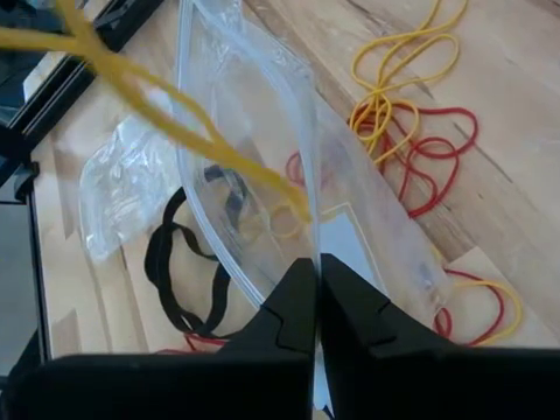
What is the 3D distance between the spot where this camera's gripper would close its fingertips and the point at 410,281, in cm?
14.1

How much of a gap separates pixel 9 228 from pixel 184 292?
2.491 metres

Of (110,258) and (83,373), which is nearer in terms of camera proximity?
(83,373)

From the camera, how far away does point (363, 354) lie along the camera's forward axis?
6.2 centimetres

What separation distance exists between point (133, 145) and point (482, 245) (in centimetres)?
36.3

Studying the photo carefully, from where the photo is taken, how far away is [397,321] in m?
0.067

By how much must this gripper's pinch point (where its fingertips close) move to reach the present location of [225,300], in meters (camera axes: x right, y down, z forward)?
(-0.051, 0.050, 0.179)

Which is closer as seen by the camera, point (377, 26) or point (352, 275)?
point (352, 275)

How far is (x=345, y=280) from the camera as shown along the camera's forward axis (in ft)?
0.278

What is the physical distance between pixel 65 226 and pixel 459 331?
44.3 centimetres

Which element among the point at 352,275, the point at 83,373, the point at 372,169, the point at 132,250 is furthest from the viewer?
the point at 132,250

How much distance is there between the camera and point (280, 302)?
0.243 feet

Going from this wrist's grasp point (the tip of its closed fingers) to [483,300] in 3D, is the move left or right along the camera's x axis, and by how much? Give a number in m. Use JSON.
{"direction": "right", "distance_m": 0.103}

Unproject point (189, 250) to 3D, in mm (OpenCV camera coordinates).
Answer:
(-80, 36, 335)

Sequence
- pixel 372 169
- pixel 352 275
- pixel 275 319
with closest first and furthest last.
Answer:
pixel 275 319
pixel 352 275
pixel 372 169

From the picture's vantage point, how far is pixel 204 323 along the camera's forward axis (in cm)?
28.8

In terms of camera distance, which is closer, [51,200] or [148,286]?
[148,286]

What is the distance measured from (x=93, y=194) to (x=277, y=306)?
43.1 centimetres

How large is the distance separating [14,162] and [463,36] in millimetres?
611

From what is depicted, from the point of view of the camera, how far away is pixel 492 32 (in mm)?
248

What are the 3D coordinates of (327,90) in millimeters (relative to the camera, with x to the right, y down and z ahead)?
(38, -96, 306)

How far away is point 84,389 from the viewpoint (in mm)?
34

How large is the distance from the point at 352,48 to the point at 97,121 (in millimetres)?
349

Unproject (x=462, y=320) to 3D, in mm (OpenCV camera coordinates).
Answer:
(102, 62, 212)

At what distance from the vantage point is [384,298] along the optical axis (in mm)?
76

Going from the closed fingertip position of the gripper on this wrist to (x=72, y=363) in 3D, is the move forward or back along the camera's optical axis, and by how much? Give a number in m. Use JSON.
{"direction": "back", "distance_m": 0.074}

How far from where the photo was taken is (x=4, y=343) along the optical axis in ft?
6.414
